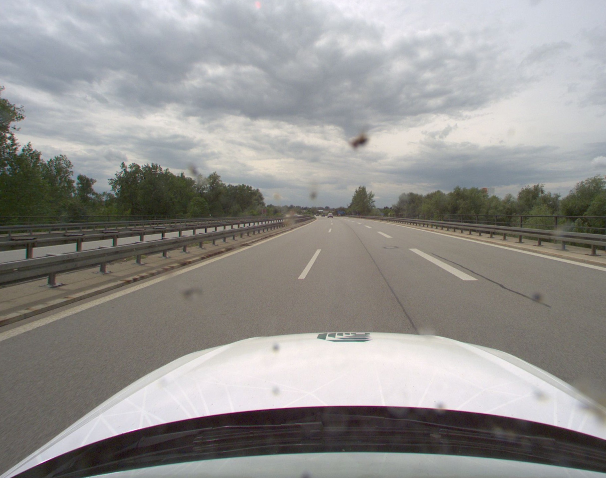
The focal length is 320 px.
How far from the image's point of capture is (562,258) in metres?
8.61

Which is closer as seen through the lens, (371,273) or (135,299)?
(135,299)

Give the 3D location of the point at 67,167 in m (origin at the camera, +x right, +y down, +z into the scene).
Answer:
(-44.26, -13.82, 66.33)

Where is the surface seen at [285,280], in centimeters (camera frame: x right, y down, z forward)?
(-34, 92, 761)

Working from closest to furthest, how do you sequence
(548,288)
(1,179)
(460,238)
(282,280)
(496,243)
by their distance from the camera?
(548,288)
(282,280)
(496,243)
(460,238)
(1,179)

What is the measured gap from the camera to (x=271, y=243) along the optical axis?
55.9 ft

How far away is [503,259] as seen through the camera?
29.4 ft

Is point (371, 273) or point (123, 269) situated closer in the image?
point (371, 273)

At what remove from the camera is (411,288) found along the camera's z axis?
20.5ft

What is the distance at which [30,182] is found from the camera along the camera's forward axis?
46414 millimetres

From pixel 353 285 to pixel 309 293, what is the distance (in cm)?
109

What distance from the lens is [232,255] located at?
41.7ft

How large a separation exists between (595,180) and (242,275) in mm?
60876

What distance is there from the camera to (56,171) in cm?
6573

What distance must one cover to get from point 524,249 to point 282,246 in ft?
33.5

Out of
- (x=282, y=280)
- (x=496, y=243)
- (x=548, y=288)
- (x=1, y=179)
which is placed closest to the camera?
(x=548, y=288)

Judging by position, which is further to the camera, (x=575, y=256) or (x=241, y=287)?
(x=575, y=256)

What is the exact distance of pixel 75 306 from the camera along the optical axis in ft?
20.5

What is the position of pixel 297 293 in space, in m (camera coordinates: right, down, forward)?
(-0.07, 1.01, 6.34)

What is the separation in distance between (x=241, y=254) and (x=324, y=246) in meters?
3.80

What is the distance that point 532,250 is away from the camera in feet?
34.3

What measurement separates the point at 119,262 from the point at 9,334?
4.98m

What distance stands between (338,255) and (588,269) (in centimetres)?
715
